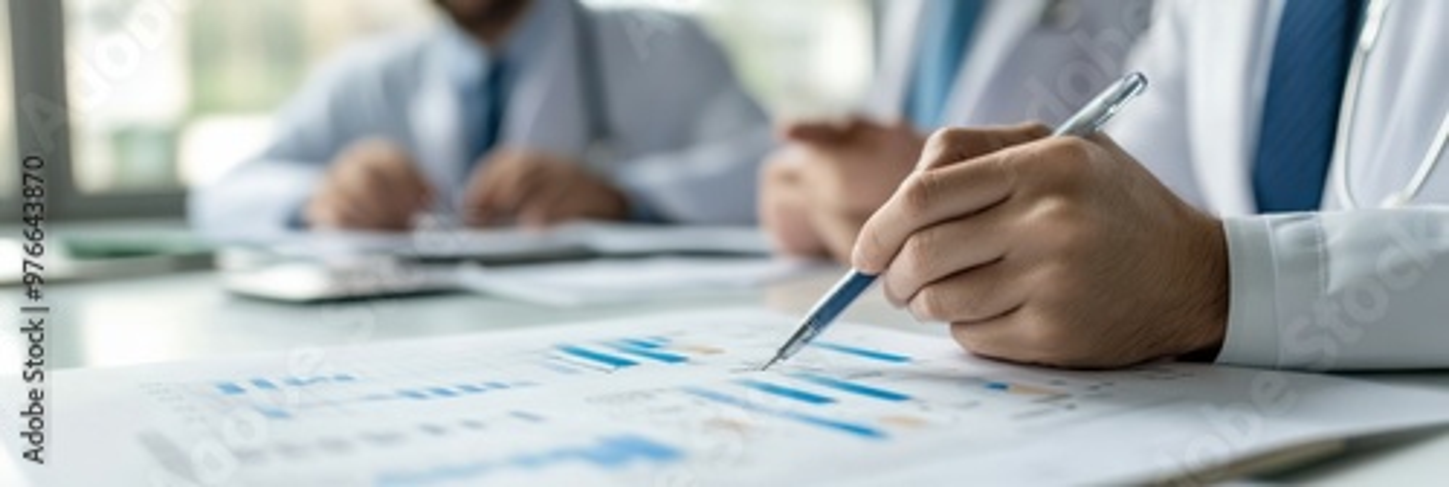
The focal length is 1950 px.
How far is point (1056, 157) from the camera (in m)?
0.53
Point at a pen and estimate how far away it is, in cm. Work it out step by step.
Location: (862, 279)
Edges: (760, 366), (1146, 76)
Apparent size = √((1146 − 760)² + (366 − 76)²) = 483 px
Actual size ≈ 14.0 cm
Depth = focal length × actual size / apparent size = 1950 × 14.0 / 483 = 56.5 cm
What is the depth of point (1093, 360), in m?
0.55
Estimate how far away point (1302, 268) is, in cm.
54.8
